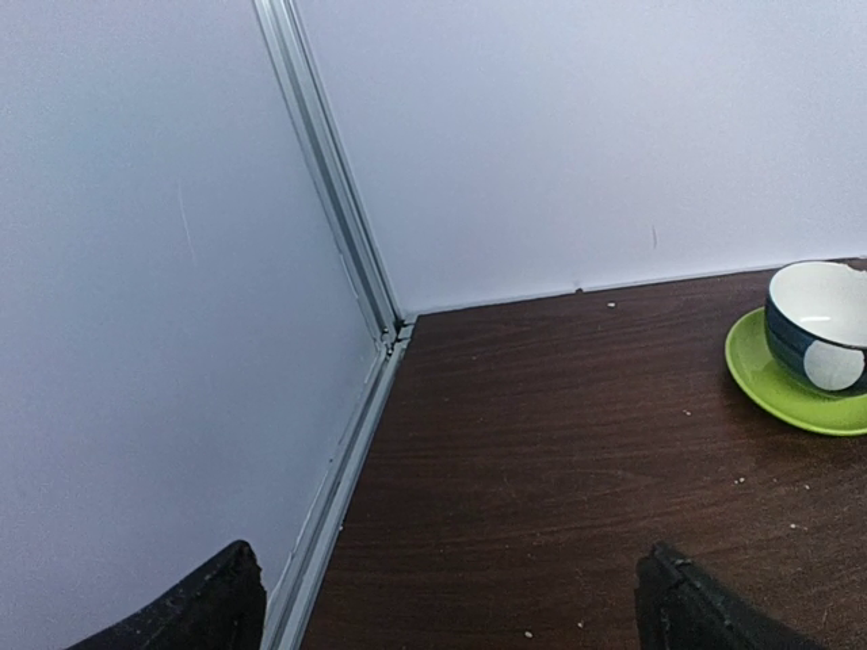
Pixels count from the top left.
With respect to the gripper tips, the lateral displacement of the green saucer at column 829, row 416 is 25.5cm right.
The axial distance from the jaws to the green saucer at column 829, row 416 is 12.5cm.
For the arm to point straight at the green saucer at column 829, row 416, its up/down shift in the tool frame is 5.4cm down.
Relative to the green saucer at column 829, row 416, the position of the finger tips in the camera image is lower.
